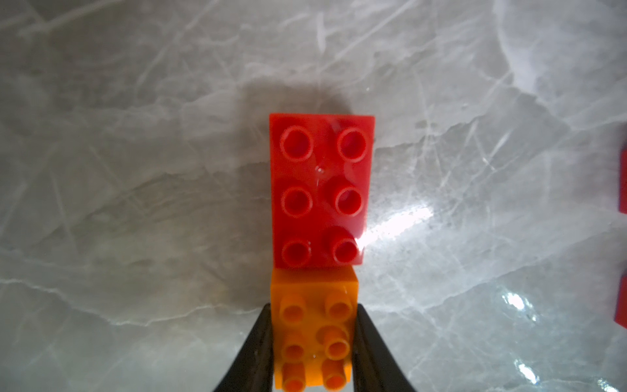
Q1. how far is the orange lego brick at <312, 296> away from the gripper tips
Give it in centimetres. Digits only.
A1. 2.4

